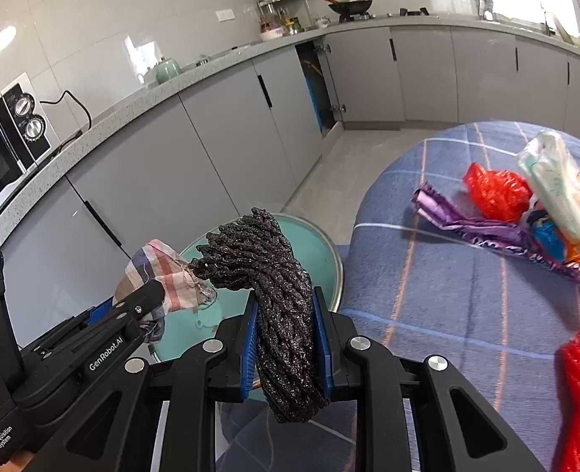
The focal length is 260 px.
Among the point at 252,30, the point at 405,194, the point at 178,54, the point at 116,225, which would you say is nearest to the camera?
the point at 405,194

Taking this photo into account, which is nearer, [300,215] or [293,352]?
[293,352]

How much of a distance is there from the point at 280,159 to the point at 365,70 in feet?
3.043

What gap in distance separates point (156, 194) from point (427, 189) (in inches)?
25.82

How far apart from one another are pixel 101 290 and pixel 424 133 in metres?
1.890

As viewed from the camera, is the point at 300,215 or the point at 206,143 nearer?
the point at 206,143

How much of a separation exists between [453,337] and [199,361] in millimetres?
158

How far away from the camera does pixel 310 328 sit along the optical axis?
9.8 centimetres

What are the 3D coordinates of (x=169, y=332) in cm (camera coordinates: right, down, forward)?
(-14.4, 11.7, 27.4)

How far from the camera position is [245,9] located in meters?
1.379

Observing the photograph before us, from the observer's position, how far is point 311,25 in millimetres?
1655

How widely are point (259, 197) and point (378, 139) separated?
101.4cm

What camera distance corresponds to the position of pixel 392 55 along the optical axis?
1215 mm

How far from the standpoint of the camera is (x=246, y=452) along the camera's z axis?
0.688 ft

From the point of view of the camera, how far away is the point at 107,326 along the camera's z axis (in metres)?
0.104

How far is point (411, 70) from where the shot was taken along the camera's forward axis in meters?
1.234

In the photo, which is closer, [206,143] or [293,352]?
[293,352]

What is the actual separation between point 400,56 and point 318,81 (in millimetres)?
614

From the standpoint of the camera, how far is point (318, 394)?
3.32 inches

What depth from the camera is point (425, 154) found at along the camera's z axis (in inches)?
11.45

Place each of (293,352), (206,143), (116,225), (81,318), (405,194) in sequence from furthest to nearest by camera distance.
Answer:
(206,143)
(116,225)
(405,194)
(81,318)
(293,352)

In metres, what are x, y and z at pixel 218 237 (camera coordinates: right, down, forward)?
(-0.039, 0.001, 0.139)

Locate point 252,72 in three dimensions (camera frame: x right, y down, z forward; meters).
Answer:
(-0.143, -0.632, 0.855)
